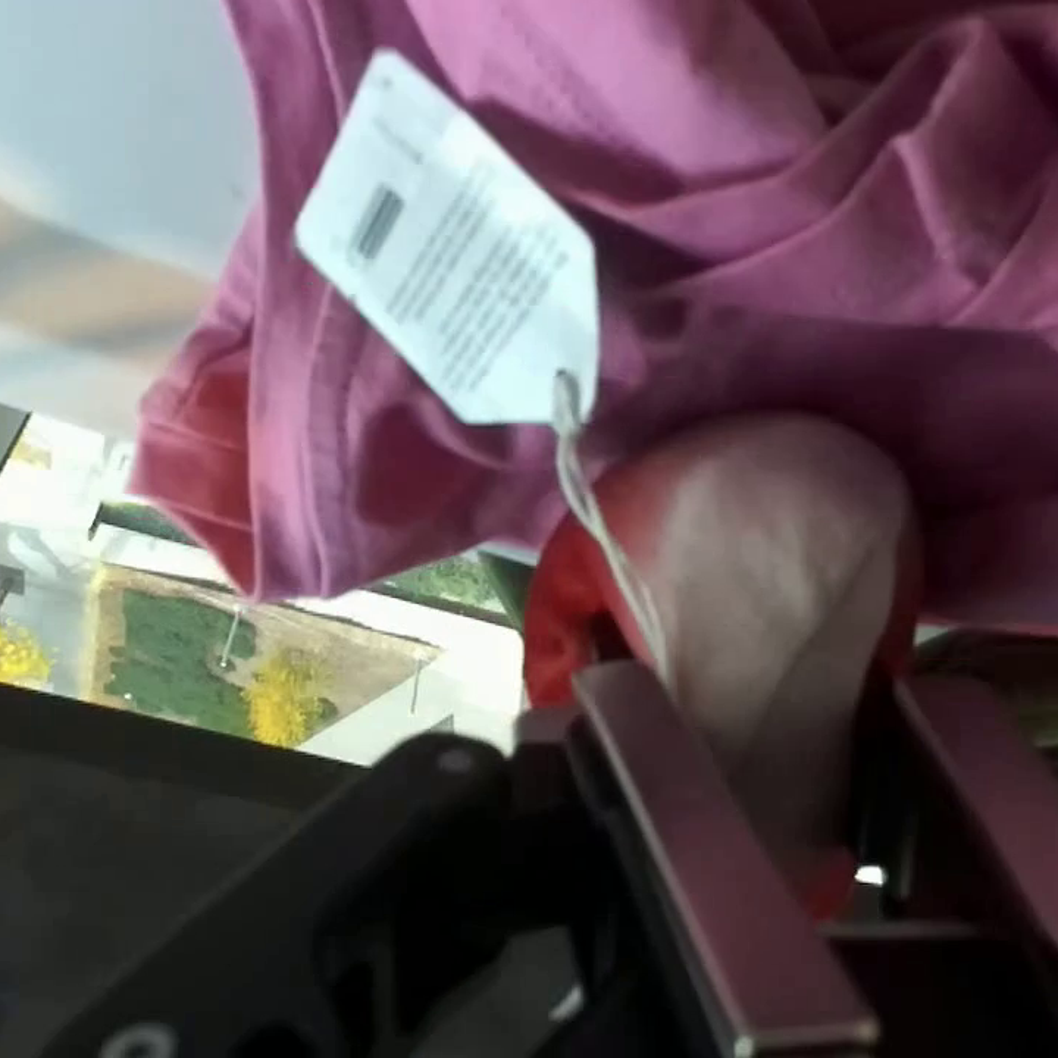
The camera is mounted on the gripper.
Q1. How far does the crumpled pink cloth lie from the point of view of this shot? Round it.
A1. 13 centimeters.

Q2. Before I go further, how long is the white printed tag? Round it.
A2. 5 centimeters.

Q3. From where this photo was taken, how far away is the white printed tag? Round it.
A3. 14 centimeters.

